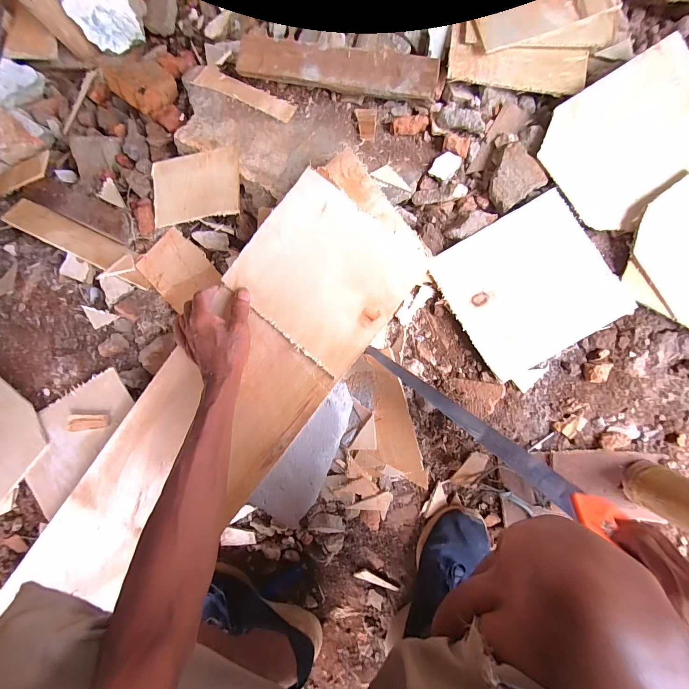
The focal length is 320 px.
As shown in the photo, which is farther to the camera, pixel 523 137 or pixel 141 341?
pixel 141 341

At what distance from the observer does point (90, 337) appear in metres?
0.560

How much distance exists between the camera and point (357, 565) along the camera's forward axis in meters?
0.561

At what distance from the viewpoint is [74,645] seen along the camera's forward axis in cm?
26.4

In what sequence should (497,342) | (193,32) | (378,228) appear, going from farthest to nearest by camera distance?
1. (193,32)
2. (497,342)
3. (378,228)

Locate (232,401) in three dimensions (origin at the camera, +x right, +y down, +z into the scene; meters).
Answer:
(-0.136, 0.070, 0.396)

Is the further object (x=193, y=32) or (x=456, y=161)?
(x=193, y=32)

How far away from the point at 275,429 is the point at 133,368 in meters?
0.307

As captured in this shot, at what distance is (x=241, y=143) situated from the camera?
1.794 feet

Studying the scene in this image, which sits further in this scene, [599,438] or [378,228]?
[599,438]

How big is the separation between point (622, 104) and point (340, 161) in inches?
16.41

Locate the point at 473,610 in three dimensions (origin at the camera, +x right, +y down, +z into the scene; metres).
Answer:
(0.105, 0.217, 0.265)

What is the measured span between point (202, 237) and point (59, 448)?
1.365 feet

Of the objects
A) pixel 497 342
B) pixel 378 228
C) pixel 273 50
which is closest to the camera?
pixel 378 228

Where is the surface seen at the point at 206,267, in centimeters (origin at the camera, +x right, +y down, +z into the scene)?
(-23.6, -13.2, 55.4)

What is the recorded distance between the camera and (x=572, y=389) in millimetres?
519

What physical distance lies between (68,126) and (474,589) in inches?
38.37

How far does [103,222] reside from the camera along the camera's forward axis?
1.851 ft

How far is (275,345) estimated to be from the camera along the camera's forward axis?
17.26 inches

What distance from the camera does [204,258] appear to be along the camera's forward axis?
0.556m

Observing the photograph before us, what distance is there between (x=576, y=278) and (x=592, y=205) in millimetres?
118

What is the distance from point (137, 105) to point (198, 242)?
29.6 centimetres

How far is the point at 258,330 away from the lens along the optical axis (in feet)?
1.445
